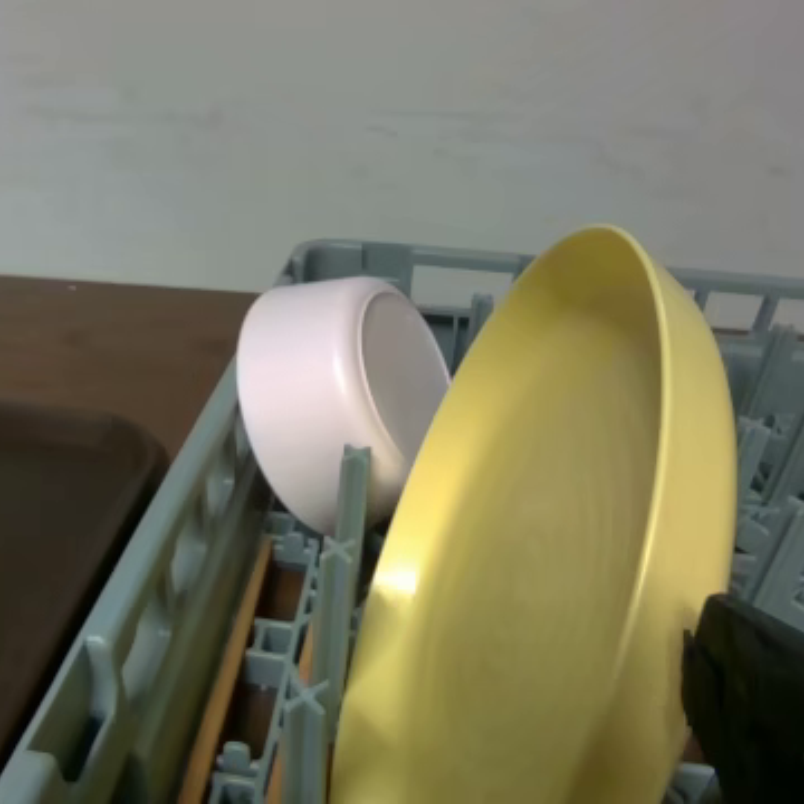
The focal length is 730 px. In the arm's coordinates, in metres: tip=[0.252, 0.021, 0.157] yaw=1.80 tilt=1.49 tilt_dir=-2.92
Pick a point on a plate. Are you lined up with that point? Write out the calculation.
Plate: pixel (552, 568)
Spot straight below the gripper: below the picture
Gap right in the picture ≈ 0.067 m
Gap up in the picture ≈ 0.089 m
Picture right, in the arm's axes = (cos(yaw), sin(yaw)) = (cos(1.80), sin(1.80)) = (-0.227, 0.974)
Picture up, in the arm's axes = (-sin(yaw), cos(yaw)) = (-0.974, -0.227)
Move = gap right × picture right + gap up × picture up = 0.067 × (-0.227, 0.974) + 0.089 × (-0.974, -0.227) = (-0.102, 0.045) m
Target = tip + move = (0.252, 0.021) + (-0.102, 0.045) = (0.150, 0.066) m
Distance to move = √((-0.102)² + 0.045²) = 0.111 m
Lined up (within 0.02 m)? 0.111 ≥ 0.02, so no
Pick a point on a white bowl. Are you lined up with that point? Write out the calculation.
White bowl: pixel (342, 376)
Spot straight below the gripper: below the picture
Gap right in the picture ≈ 0.010 m
Gap up in the picture ≈ 0.183 m
Picture right, in the arm's axes = (cos(yaw), sin(yaw)) = (cos(1.80), sin(1.80)) = (-0.227, 0.974)
Picture up, in the arm's axes = (-sin(yaw), cos(yaw)) = (-0.974, -0.227)
Move = gap right × picture right + gap up × picture up = 0.010 × (-0.227, 0.974) + 0.183 × (-0.974, -0.227) = (-0.181, -0.032) m
Target = tip + move = (0.252, 0.021) + (-0.181, -0.032) = (0.071, -0.011) m
Distance to move = √((-0.181)² + (-0.032)²) = 0.184 m
Lined up (within 0.02 m)? 0.184 ≥ 0.02, so no
